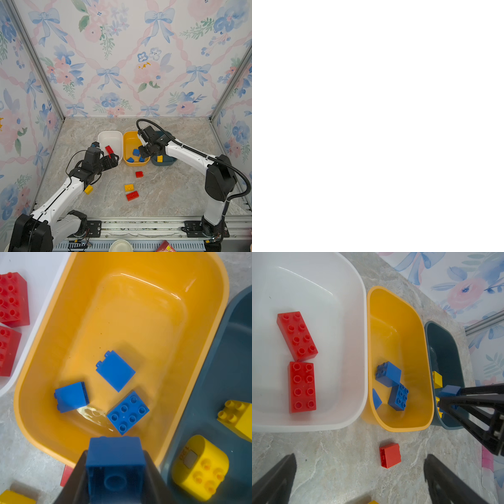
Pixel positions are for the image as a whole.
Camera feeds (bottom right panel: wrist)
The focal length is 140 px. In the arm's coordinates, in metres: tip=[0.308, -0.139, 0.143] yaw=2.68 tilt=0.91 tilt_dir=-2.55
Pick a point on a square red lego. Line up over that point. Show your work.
Square red lego: at (390, 454)
Going straight down, the gripper lands at: (307, 443)
Gap right in the picture ≈ 0.149 m
Gap up in the picture ≈ -0.025 m
Picture right, in the arm's axes = (cos(yaw), sin(yaw)) = (cos(2.68), sin(2.68)) = (-0.895, 0.445)
Picture up, in the arm's axes = (-sin(yaw), cos(yaw)) = (-0.445, -0.895)
Move = gap right × picture right + gap up × picture up = 0.149 × (-0.895, 0.445) + (-0.025) × (-0.445, -0.895) = (-0.122, 0.089) m
New position = tip + move = (0.308, -0.139) + (-0.122, 0.089) = (0.186, -0.050) m
Length of the move = √((-0.122)² + 0.089²) = 0.151 m
Lined up already (within 0.02 m)? 0.151 ≥ 0.02, so no
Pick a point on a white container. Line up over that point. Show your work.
White container: at (283, 426)
Going straight down, the gripper lands at: (307, 443)
Gap right in the picture ≈ -0.040 m
Gap up in the picture ≈ 0.022 m
Picture right, in the arm's axes = (cos(yaw), sin(yaw)) = (cos(2.68), sin(2.68)) = (-0.895, 0.445)
Picture up, in the arm's axes = (-sin(yaw), cos(yaw)) = (-0.445, -0.895)
Move = gap right × picture right + gap up × picture up = -0.040 × (-0.895, 0.445) + 0.022 × (-0.445, -0.895) = (0.026, -0.037) m
New position = tip + move = (0.308, -0.139) + (0.026, -0.037) = (0.334, -0.176) m
Length of the move = √(0.026² + (-0.037)²) = 0.045 m
Lined up already (within 0.02 m)? 0.045 ≥ 0.02, so no
